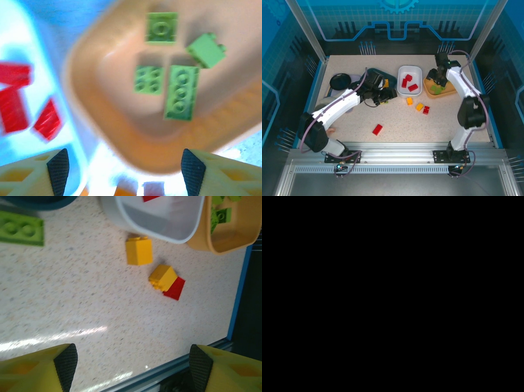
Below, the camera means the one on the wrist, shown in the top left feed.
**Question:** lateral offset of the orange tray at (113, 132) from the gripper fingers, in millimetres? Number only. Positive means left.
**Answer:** +11

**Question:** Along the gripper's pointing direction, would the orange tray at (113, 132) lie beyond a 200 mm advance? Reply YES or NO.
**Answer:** NO.

